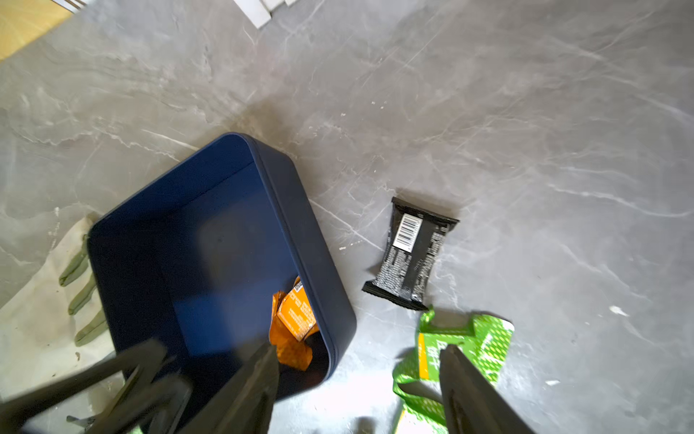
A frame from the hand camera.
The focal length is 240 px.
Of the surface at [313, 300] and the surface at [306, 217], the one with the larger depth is the surface at [306, 217].
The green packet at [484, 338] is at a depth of 0.190 m.
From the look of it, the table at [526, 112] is 0.192 m from the camera.
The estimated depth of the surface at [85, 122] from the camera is 0.303 m.
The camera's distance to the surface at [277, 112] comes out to 0.242 m.
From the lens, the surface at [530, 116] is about 0.191 m away.
